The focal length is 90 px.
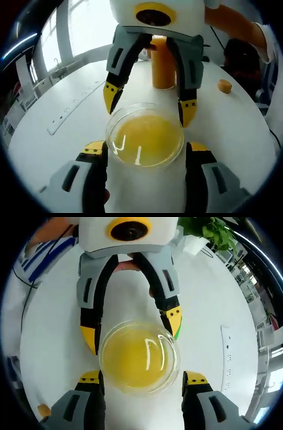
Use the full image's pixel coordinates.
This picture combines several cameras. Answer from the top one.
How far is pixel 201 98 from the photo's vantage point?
204 millimetres

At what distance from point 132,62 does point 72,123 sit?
0.692 ft

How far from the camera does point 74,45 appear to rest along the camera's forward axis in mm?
1164

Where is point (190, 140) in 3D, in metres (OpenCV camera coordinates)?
(0.072, 0.058, 0.127)

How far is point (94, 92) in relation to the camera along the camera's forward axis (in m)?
0.289

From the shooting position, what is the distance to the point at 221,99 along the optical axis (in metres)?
0.193

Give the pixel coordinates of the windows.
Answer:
(84, 26)

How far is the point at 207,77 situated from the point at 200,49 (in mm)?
287

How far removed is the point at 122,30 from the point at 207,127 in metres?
0.198

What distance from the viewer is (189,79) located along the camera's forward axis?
98 mm

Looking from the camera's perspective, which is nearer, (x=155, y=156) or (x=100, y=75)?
(x=155, y=156)

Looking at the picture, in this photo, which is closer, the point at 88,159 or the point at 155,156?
the point at 88,159

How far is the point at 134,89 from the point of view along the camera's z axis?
0.882 ft

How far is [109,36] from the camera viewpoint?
3.342 feet

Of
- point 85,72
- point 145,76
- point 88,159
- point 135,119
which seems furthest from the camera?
point 85,72

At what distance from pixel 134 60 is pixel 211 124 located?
173 millimetres

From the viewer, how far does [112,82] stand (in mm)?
119

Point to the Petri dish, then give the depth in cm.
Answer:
[145,140], 13.6 cm

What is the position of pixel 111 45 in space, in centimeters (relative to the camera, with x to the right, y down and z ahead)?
(-48.0, -81.4, 110.7)
